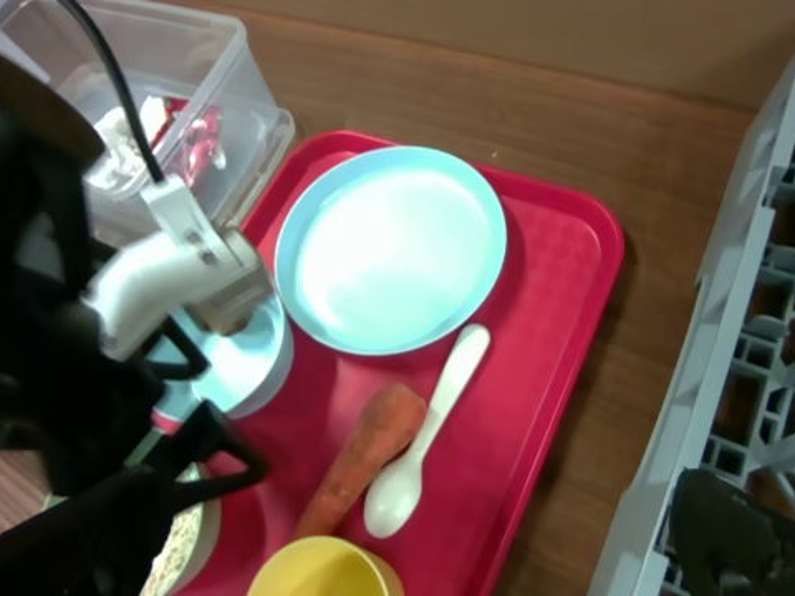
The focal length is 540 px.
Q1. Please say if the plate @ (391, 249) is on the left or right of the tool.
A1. left

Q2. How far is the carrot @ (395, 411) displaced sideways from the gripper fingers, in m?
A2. 0.015 meters left

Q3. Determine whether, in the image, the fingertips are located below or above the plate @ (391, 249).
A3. below

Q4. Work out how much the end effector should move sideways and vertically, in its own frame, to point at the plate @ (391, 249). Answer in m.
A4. 0.023 meters left, then 0.073 meters down

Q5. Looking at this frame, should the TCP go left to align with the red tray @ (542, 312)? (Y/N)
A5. N

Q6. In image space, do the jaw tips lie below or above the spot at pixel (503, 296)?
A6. below

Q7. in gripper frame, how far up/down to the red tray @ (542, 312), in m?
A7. 0.100 meters down

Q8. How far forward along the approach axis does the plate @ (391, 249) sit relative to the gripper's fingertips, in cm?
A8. 33.7 centimeters

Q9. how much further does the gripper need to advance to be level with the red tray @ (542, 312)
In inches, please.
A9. 11.0 inches

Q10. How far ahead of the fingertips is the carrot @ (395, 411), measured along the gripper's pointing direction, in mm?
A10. 209 millimeters

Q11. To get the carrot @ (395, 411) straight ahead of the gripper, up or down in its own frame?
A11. down

